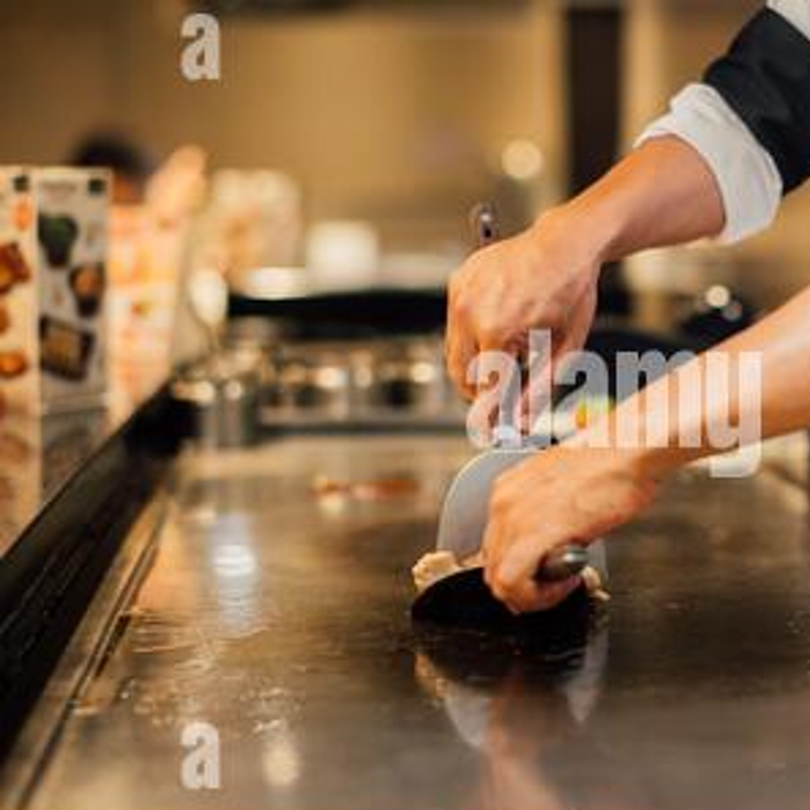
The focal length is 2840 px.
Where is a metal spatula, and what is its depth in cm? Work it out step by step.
Position in the image: (473, 522)
Edge pixels: (484, 620), (489, 211)
Size in the image = sqrt((489 - 484)^2 + (620 - 211)^2) = 409 px
True size ≈ 24.1 cm
Depth = focal length * true size / size in the image = 2840 * 24.1 / 409 = 167.3 cm
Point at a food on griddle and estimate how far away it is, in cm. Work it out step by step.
Position in the image: (454, 565)
Edge pixels: (415, 565), (604, 585)
Size in the image = sqrt((604 - 415)^2 + (585 - 565)^2) = 190 px
True size ≈ 10.9 cm
Depth = focal length * true size / size in the image = 2840 * 10.9 / 190 = 162.9 cm
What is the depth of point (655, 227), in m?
1.77
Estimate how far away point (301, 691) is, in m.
1.49
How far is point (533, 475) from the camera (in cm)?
149.4
